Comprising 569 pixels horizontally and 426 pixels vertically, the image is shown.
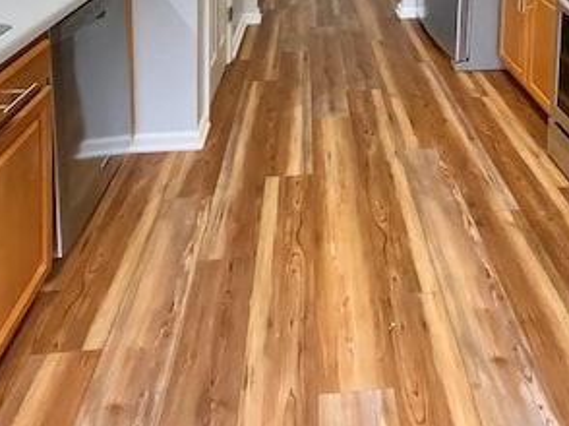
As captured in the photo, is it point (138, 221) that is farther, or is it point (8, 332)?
point (138, 221)

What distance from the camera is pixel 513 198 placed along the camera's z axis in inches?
137

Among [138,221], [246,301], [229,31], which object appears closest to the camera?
[246,301]

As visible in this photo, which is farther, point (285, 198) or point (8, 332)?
point (285, 198)

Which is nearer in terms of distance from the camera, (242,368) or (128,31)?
(242,368)

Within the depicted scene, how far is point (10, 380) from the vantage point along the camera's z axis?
2.39 meters

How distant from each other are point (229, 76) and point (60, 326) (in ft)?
9.66

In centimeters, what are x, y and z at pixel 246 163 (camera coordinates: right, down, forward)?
(-15, -20, 396)

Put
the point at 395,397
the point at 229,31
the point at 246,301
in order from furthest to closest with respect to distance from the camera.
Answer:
the point at 229,31
the point at 246,301
the point at 395,397

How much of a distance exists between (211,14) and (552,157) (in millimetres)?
1771

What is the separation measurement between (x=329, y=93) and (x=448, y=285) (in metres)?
2.37

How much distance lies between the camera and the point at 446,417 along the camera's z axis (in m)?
2.17

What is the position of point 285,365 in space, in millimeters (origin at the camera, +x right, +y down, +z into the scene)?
(6, 371, 2419)

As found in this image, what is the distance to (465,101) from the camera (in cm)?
481

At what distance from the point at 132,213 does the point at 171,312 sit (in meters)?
0.79

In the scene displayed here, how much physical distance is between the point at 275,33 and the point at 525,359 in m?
4.55

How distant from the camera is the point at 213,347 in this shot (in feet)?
8.28

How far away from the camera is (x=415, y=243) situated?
3117 millimetres

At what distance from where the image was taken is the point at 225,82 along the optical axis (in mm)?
5254

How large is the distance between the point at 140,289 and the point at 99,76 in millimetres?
869

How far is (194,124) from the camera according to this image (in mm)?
4119

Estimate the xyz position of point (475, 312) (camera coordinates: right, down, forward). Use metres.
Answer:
(0.52, 0.27, 2.64)

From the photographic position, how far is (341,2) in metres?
7.83
